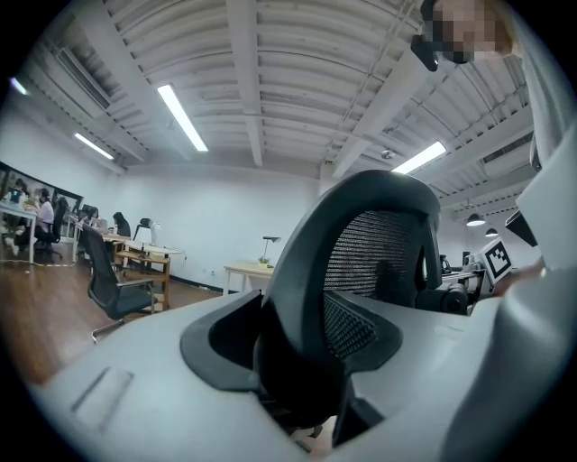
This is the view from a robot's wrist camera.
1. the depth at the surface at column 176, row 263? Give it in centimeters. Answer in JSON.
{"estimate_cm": 226}
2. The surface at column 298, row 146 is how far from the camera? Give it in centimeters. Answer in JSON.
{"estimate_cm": 239}
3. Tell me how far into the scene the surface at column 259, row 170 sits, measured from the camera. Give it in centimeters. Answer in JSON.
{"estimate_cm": 266}
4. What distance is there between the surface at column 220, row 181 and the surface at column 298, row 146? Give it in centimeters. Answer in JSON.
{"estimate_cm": 176}
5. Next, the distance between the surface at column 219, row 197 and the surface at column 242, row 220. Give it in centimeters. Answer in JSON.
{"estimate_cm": 72}
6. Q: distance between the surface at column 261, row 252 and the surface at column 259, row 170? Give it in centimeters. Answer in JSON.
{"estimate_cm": 167}
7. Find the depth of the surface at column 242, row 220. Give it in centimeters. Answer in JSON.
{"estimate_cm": 258}
